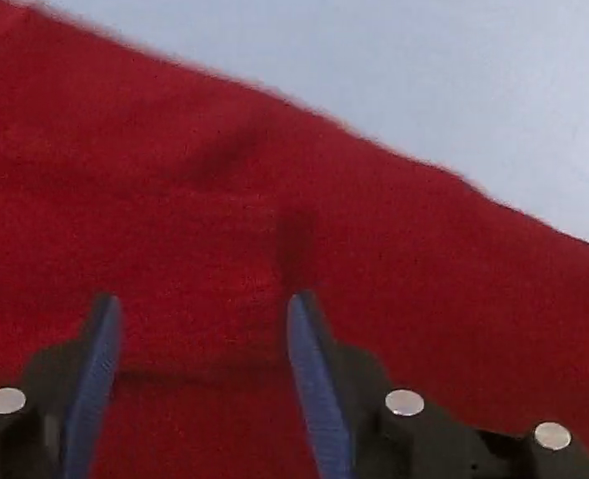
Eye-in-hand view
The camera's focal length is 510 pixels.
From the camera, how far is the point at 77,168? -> 170 millimeters
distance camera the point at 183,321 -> 158 millimeters
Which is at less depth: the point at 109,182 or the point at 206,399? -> the point at 206,399
